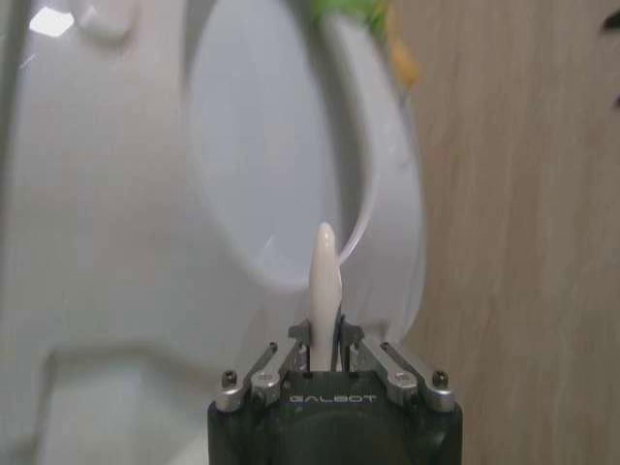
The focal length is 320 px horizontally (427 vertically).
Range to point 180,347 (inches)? Approximately 9 inches
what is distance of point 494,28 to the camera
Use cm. Approximately 66 centimeters
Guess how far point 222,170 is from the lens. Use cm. Approximately 32 centimeters
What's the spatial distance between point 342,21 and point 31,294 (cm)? Approximately 38 centimeters
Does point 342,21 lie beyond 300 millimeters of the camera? Yes
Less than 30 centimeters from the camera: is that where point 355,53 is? No
